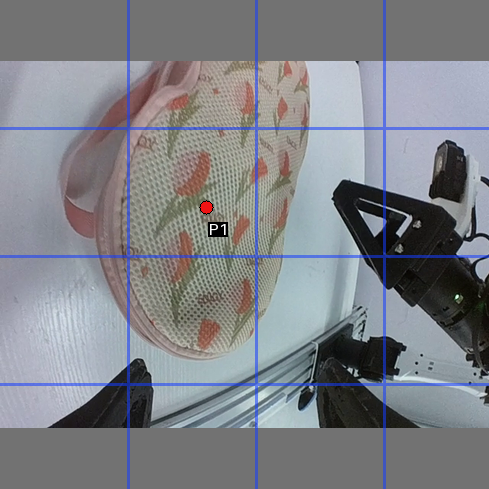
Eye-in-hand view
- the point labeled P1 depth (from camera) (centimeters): 15.3
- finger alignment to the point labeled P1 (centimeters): 1.8 to the left, then 4.0 up
